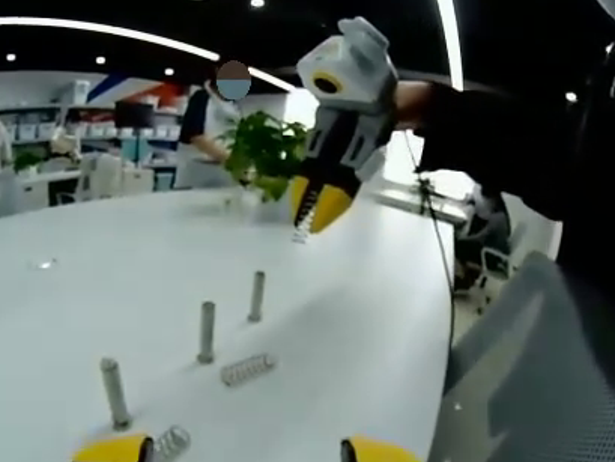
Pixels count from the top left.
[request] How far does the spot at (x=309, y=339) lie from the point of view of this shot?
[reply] Roughly 0.337 m
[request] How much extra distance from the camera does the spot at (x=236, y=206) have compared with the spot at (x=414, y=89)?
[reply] Roughly 0.651 m
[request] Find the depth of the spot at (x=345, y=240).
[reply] Roughly 0.861 m
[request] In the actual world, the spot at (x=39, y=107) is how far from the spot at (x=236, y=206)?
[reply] Roughly 4.608 m
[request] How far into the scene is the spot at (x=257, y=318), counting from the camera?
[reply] Roughly 0.355 m
